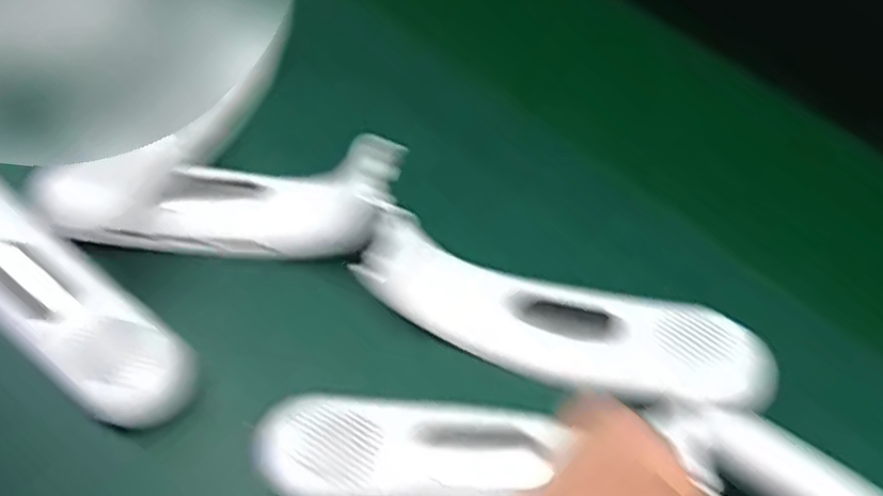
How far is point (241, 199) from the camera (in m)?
0.40
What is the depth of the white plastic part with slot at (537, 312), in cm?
39.2
